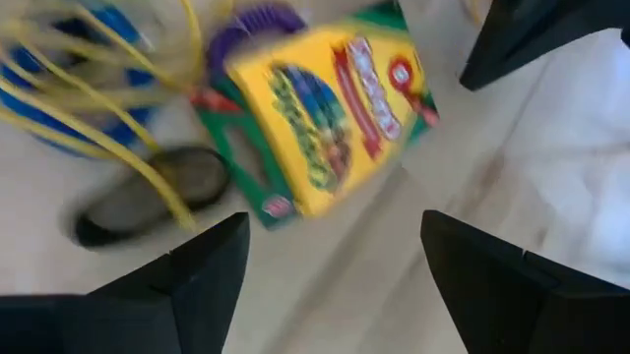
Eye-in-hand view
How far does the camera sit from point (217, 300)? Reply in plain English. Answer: Approximately 3.1 in.
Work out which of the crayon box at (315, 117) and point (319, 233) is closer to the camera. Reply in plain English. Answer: Should be the crayon box at (315, 117).
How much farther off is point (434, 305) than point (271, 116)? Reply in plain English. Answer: by 2.5 in
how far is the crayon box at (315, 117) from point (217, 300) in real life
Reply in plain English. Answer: About 3.7 in, straight-line.
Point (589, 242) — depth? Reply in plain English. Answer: It's 9.7 in away.
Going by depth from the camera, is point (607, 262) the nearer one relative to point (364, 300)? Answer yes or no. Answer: no
